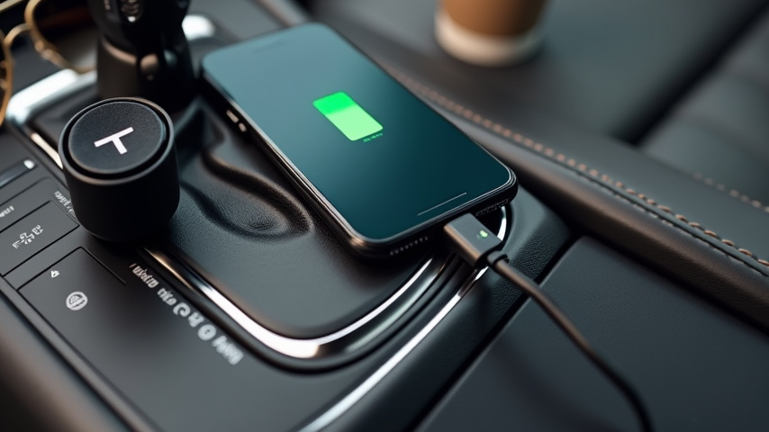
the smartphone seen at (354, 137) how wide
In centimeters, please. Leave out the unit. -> 6.4
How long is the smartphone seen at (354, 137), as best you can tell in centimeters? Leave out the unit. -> 13.3
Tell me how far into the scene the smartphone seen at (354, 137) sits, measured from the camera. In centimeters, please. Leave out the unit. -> 46.6
